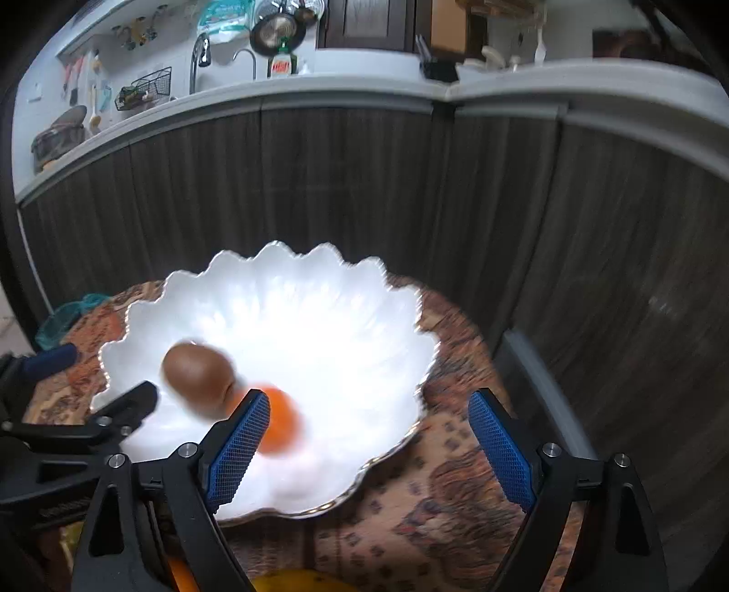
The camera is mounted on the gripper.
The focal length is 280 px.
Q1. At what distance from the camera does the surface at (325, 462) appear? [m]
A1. 0.170 meters or so.

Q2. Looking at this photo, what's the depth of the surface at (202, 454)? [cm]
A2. 6.7 centimeters or so.

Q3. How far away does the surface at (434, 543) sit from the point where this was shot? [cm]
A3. 13.1 centimeters or so.

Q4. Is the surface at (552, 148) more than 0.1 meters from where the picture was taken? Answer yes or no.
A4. Yes.

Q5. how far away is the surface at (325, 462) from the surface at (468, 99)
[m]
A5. Somewhere around 0.631 meters.

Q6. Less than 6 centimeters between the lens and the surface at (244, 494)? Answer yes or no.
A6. No.

